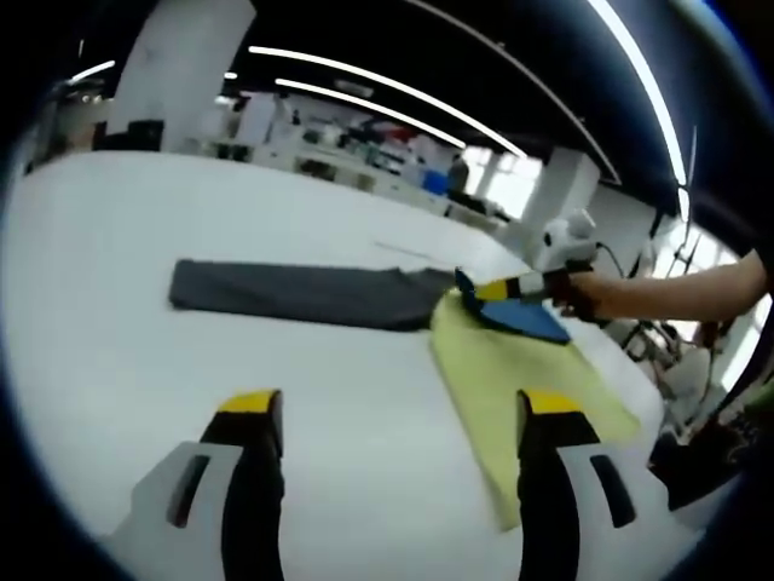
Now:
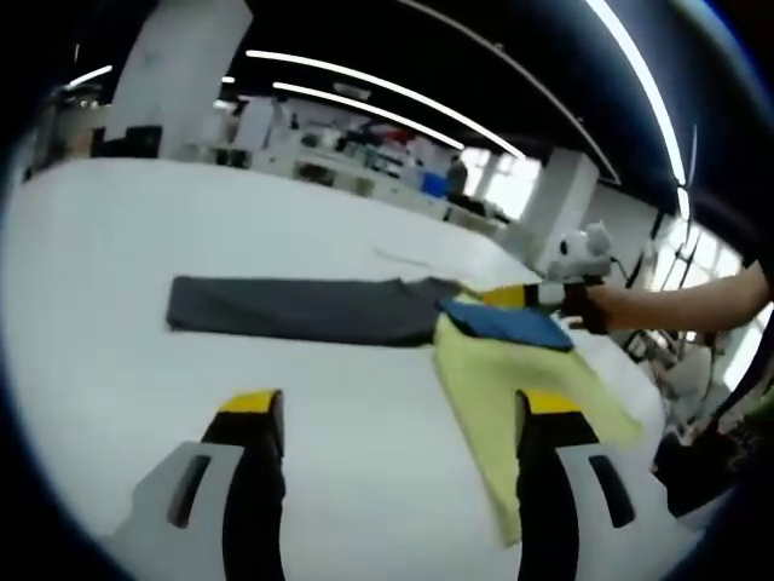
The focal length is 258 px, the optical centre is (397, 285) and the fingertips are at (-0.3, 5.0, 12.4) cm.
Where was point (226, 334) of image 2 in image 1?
[228, 314]
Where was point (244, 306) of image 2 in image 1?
[246, 289]
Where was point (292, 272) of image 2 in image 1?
[292, 260]
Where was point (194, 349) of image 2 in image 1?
[196, 331]
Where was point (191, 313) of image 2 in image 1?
[193, 293]
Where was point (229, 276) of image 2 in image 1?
[231, 261]
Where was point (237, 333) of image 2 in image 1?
[239, 313]
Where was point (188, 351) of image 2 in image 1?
[189, 335]
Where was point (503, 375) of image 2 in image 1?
[500, 364]
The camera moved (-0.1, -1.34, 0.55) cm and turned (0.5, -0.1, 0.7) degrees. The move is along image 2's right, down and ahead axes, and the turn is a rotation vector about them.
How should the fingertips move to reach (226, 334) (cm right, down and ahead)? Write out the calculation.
Match in image 1: (228, 314)
Lens distortion: too large to triangulate
Estimated depth ≈ 19.1 cm
Right of the camera ≈ -15.3 cm
Down from the camera ≈ 4.5 cm
From the fingertips = (right, down, depth) - fingertips = (-15.3, 4.5, 19.1) - (-0.3, 5.0, 12.4) = (-15.0, -0.5, 6.7) cm
Between the fingers? no
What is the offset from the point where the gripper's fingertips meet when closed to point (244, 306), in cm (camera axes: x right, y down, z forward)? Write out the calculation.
Match in image 1: (246, 289)
Lens distortion: too large to triangulate
Estimated depth ≈ 23.0 cm
Right of the camera ≈ -15.6 cm
Down from the camera ≈ 2.2 cm
From the fingertips = (right, down, depth) - fingertips = (-15.6, 2.2, 23.0) - (-0.3, 5.0, 12.4) = (-15.3, -2.8, 10.6) cm
Between the fingers? no
